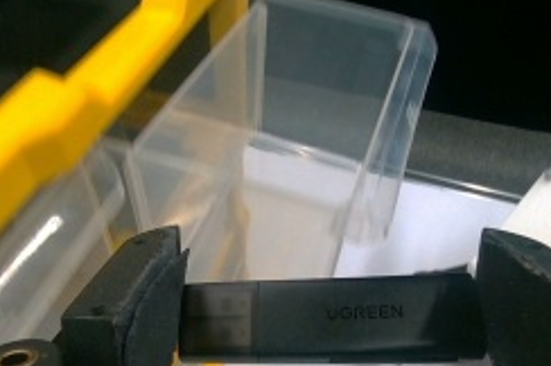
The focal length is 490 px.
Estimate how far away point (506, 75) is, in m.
1.406
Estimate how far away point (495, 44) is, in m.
1.342
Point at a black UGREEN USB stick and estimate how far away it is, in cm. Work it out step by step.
Pixel: (398, 319)
Edges: (181, 318), (479, 318)
Size in the image = 479 - 181 = 298 px
Real size ≈ 5.2 cm
Depth = focal length × real size / size in the image = 490 × 5.2 / 298 = 8.6 cm
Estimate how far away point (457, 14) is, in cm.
130.5
